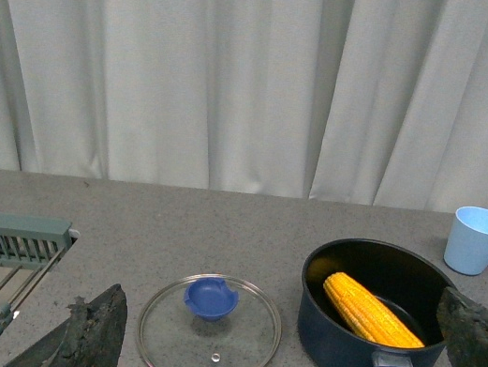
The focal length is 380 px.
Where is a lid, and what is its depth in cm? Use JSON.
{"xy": [170, 342], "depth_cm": 42.5}
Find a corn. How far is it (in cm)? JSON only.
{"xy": [372, 309], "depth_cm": 40.1}
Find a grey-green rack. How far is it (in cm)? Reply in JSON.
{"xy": [2, 248], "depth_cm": 63.3}
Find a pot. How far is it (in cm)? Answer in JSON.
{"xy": [339, 346], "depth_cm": 36.4}
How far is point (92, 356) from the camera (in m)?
0.079
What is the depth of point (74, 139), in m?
0.711
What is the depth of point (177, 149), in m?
0.698
